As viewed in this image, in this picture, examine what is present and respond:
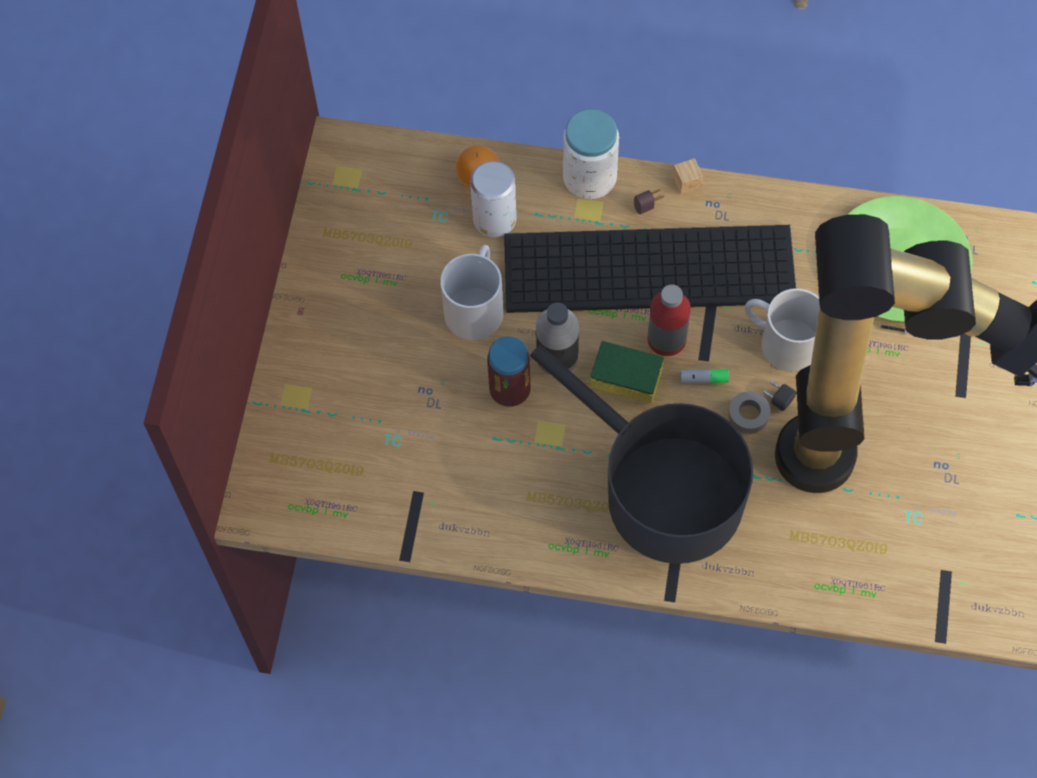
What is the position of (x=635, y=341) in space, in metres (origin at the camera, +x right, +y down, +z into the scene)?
(0.174, -0.071, 2.974)

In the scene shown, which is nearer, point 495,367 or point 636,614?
point 495,367

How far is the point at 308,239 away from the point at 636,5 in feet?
4.00

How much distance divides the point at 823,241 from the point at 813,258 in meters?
0.68

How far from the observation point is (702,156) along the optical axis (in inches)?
151.55

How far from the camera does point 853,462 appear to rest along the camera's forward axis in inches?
112.21

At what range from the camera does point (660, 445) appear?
2898 millimetres

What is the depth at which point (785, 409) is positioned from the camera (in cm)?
291.6

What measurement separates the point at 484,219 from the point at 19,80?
137.5 centimetres

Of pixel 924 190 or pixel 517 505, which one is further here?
pixel 924 190

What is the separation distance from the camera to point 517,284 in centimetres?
299.7

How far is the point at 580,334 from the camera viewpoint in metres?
2.98

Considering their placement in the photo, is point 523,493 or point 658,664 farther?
point 658,664

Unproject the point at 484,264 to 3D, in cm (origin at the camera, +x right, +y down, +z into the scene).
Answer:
(-5.0, -18.2, 293.6)

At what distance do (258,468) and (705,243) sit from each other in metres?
0.75

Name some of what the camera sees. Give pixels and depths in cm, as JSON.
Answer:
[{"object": "plug", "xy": [645, 200], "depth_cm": 303.2}, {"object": "sponge", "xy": [626, 372], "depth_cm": 291.1}]

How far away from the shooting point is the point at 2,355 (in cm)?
369.7

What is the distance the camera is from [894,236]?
9.958 ft
